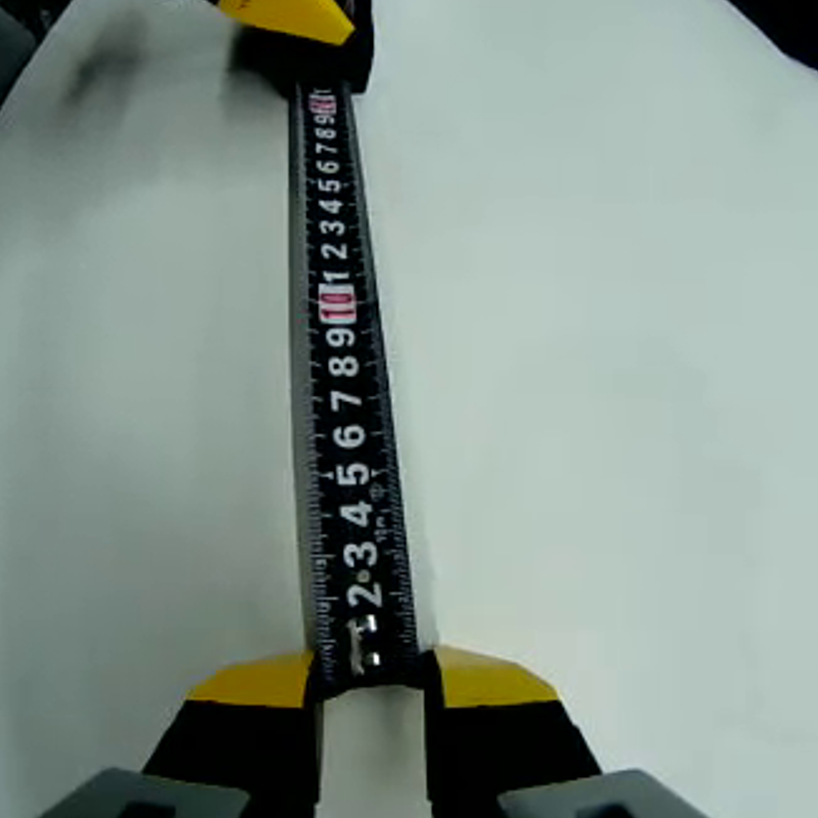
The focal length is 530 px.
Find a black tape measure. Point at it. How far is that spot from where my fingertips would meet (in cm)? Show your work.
Where the fingertips would meet: at (372, 646), depth ≈ 12.5 cm
Black tape measure: at (355, 545), depth ≈ 12.3 cm
Forward = object depth − fingertip depth = 12.3 − 12.5 = -0.2 cm
Right of the fingertips ≈ -0.5 cm
Down from the fingertips ≈ -2.8 cm
Distance = √(forward² + right² + down²) = √((-0.2)² + (-0.5)² + (-2.8)²) = 2.9 cm
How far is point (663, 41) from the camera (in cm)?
23.5
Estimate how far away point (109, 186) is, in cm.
18.9
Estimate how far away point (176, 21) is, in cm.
24.5
